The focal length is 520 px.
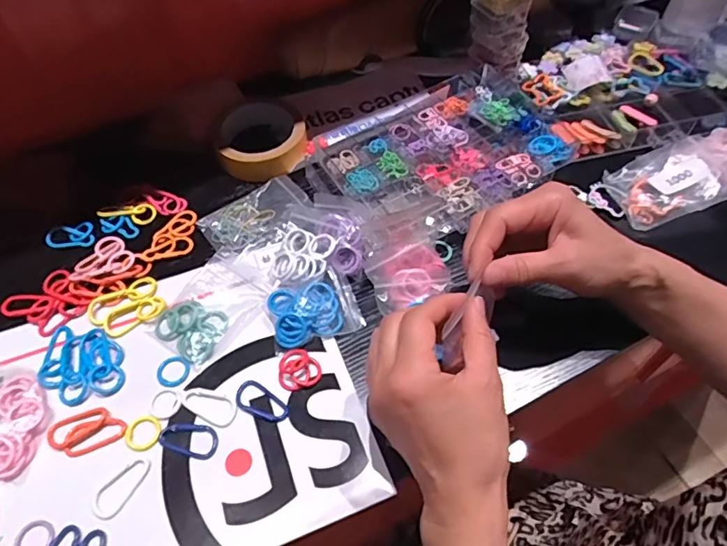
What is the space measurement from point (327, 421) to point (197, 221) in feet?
0.78

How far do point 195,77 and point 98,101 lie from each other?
105mm

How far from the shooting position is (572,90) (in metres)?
0.57

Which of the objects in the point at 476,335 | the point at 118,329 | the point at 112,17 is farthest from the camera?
the point at 112,17

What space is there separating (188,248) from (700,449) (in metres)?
1.13

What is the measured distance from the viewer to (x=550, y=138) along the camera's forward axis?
0.49 metres

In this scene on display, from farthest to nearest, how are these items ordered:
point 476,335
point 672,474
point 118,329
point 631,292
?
point 672,474 → point 118,329 → point 631,292 → point 476,335

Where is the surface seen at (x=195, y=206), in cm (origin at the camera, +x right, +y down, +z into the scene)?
(-16.6, -6.6, 51.0)

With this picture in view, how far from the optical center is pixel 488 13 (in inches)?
19.55

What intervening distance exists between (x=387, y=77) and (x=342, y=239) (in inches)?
10.31

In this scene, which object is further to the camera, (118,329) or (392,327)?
(118,329)

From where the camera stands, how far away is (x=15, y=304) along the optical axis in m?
0.45

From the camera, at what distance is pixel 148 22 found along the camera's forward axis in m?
0.52

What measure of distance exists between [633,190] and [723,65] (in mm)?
254

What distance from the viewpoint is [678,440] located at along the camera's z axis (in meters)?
1.10

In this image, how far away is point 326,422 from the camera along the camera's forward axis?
38.7 cm

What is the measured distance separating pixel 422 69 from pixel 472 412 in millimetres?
456

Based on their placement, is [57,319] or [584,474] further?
[584,474]

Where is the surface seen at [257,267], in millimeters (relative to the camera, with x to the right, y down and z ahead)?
(-96, -5, 466)

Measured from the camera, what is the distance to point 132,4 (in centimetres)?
49.7

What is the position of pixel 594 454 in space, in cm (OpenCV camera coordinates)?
(50.3, 39.4, 112.2)

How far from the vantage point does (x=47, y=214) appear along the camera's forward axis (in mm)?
487
